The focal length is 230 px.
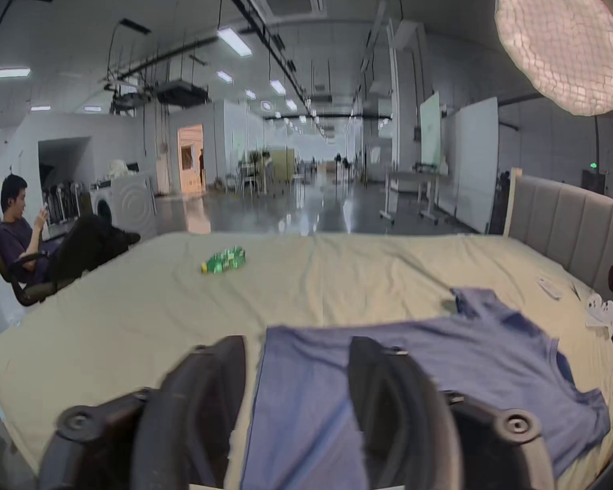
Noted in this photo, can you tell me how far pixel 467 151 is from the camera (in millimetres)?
2674

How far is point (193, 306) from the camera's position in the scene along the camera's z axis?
1.698 feet

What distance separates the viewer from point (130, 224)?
199.5cm

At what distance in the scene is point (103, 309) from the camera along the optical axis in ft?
1.482

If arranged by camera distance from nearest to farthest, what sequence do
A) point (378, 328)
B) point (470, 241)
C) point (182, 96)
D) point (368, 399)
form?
point (368, 399)
point (378, 328)
point (470, 241)
point (182, 96)

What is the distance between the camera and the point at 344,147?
7.186 metres

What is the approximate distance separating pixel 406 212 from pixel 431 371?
3.792m

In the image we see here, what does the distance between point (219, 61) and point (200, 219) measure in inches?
221.97

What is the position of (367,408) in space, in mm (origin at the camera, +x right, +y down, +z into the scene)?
(28, 73, 83)

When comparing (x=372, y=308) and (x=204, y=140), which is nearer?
(x=372, y=308)

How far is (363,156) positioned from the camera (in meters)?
6.820

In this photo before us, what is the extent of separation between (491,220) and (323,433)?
303.9 centimetres

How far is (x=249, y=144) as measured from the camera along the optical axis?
708.7 centimetres

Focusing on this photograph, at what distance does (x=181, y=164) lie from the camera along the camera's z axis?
659.1 cm

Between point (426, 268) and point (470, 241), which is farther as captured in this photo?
point (470, 241)

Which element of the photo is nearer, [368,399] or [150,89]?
[368,399]

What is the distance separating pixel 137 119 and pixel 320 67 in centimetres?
646.9

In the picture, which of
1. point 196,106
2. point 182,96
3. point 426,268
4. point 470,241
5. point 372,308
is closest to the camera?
point 372,308

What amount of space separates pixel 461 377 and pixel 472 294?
0.888 ft

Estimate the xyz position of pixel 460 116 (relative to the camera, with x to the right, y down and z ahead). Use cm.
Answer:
(245.7, -200.4, 267.1)

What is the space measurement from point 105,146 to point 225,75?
4.457m

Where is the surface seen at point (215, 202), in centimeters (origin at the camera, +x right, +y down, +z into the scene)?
(-214.8, -101.0, 504.5)

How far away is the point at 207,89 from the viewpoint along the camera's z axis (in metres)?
5.902
